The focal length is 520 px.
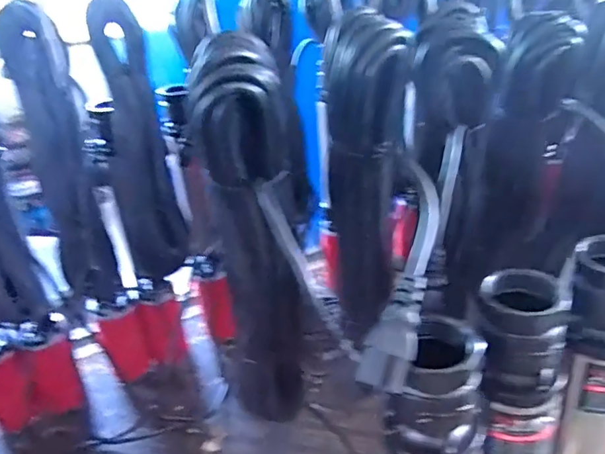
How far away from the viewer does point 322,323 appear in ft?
1.069

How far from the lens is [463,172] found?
461mm

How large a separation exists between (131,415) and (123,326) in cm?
16.9

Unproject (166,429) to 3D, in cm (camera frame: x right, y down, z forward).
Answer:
(-23.4, 35.1, 92.5)

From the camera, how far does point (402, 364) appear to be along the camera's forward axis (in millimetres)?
276

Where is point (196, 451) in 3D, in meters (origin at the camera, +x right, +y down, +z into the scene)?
(-0.179, 0.379, 0.900)

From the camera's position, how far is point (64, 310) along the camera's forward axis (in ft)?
3.099

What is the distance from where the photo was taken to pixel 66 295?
93.5 centimetres

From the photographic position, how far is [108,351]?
1.025m

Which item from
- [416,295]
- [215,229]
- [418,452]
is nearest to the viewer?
[416,295]

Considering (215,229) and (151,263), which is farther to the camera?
(151,263)

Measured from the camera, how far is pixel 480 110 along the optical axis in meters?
0.442

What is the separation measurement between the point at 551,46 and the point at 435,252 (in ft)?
0.701

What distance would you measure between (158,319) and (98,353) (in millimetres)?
122

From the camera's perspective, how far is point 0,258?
83.3 centimetres

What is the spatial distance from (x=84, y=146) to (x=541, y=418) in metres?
0.580

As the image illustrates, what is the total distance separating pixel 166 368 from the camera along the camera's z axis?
3.519 ft

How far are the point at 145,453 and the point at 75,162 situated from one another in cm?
51.9

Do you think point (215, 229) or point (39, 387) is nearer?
point (215, 229)

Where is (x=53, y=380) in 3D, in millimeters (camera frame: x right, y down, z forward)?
(-474, 294, 1035)

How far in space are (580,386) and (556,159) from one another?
28.6 cm

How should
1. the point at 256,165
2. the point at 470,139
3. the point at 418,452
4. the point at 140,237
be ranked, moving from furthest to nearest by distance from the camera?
1. the point at 140,237
2. the point at 470,139
3. the point at 256,165
4. the point at 418,452

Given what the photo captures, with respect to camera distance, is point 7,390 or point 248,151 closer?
point 248,151
